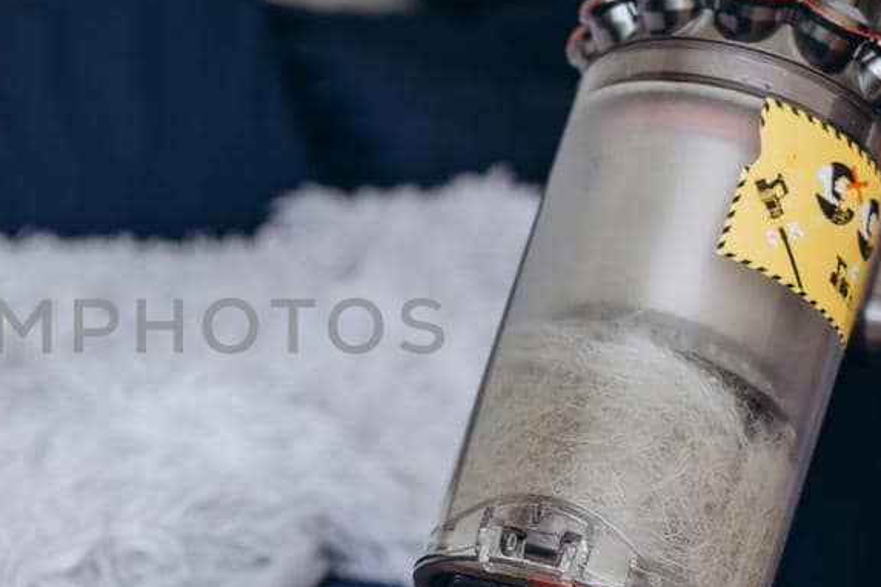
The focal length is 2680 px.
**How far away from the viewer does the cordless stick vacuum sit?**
~85.7 centimeters

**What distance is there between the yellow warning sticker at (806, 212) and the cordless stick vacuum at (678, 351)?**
~6.7 centimeters

